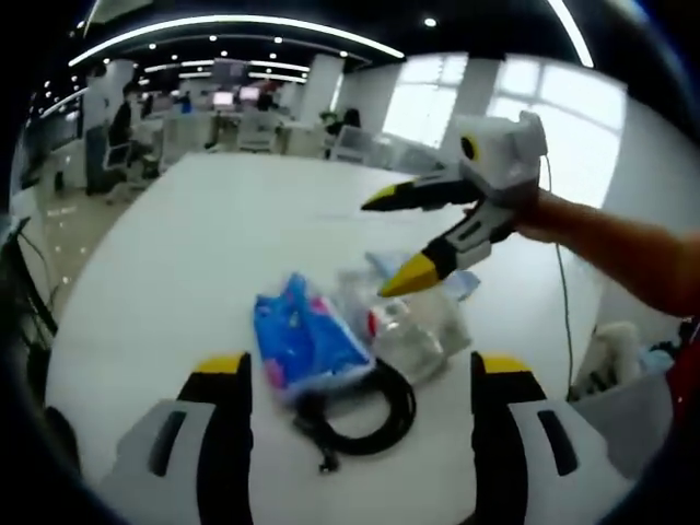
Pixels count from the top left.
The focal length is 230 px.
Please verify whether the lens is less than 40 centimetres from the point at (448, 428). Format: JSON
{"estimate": true}
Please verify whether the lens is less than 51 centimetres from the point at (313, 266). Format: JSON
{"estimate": true}
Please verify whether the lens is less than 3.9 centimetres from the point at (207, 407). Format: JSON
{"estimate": false}
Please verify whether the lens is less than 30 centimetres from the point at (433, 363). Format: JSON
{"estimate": true}
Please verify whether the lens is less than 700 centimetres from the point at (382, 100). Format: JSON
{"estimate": true}
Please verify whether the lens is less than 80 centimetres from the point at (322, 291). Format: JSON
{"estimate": true}
